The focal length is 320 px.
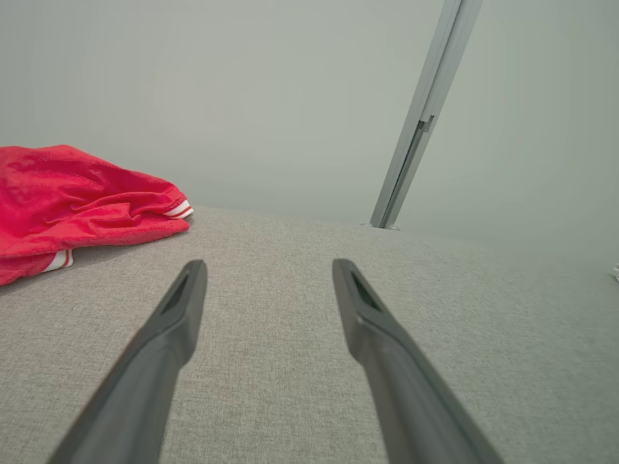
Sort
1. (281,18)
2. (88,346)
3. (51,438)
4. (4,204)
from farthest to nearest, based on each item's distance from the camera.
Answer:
(281,18) > (4,204) > (88,346) > (51,438)

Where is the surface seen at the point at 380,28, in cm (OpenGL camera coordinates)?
(12.7, 37.0, -60.1)

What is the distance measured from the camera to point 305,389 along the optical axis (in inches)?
8.05

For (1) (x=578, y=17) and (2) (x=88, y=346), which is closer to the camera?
(2) (x=88, y=346)

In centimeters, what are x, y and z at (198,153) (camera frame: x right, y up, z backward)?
(-23.9, 17.0, -67.2)

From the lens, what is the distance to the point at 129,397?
0.056 metres

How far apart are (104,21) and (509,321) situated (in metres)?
0.761

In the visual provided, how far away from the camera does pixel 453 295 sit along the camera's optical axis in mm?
336

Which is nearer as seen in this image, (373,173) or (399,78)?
(399,78)

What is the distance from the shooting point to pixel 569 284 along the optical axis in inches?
16.81

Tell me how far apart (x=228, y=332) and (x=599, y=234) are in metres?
1.043

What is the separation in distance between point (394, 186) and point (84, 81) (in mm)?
688

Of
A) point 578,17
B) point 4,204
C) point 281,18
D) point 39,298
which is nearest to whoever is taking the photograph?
point 39,298

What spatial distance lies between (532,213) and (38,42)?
44.68 inches

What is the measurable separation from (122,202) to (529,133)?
80.9 centimetres

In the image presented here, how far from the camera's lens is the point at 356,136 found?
0.693 meters

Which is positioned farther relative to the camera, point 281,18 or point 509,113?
point 509,113

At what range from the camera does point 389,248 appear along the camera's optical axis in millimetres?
413

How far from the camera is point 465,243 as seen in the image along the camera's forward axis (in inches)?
19.18

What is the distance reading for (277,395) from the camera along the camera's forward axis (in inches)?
7.76

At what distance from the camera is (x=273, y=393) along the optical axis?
197 mm

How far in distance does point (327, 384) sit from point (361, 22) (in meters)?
0.619

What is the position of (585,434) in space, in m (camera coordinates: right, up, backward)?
(0.191, -0.140, -0.222)
